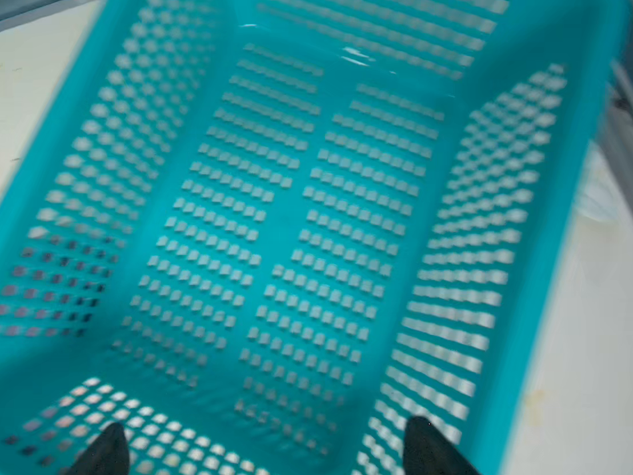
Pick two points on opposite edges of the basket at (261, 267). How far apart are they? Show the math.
Actual span ≈ 24.2 cm
Edges: (27, 155), (544, 302)
Span in the image = sqrt((544 - 27)^2 + (302 - 155)^2) = 537 px
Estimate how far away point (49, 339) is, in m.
0.232
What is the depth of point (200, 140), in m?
0.304
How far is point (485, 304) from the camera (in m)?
0.181
